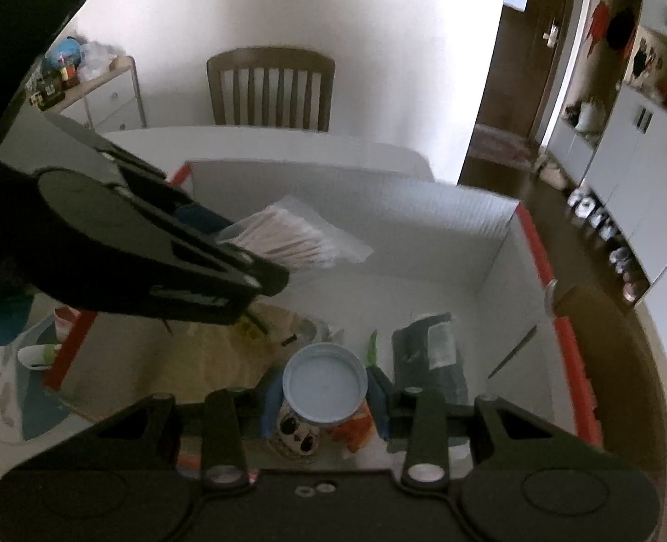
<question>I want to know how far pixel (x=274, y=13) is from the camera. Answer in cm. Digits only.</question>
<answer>88.1</answer>
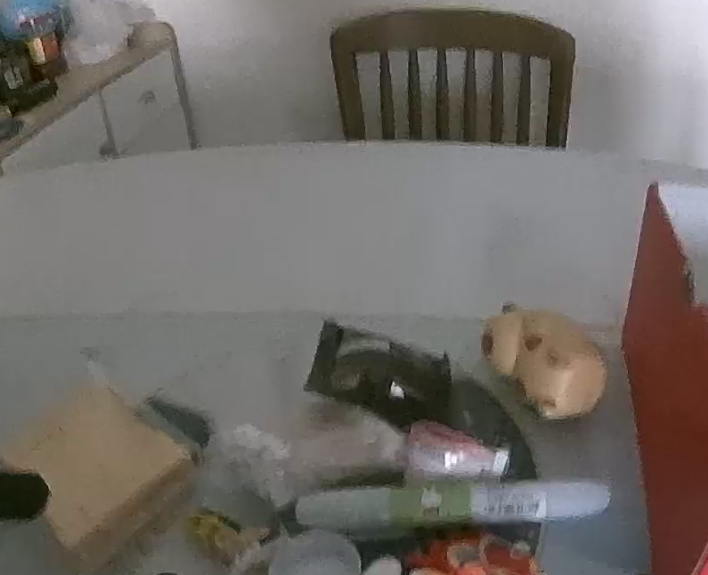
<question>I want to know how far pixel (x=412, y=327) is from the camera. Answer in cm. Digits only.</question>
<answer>42.1</answer>
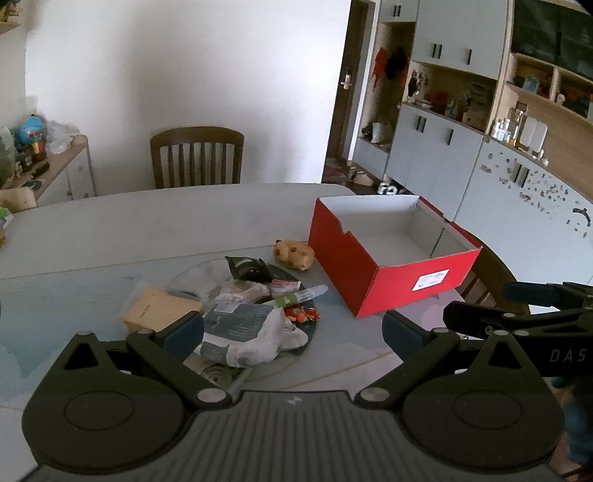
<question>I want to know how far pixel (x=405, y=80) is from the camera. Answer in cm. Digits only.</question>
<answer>220.3</answer>
